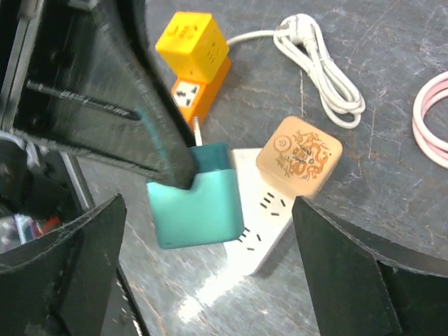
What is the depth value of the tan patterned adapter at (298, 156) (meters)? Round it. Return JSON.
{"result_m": 0.27}
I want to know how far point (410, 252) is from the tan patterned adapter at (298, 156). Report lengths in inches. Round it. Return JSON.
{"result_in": 7}
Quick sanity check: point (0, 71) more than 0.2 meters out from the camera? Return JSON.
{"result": false}
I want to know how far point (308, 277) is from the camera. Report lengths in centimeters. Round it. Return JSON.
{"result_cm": 13}
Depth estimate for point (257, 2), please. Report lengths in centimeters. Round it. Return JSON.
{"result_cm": 47}
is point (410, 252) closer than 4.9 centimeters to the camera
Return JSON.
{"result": false}
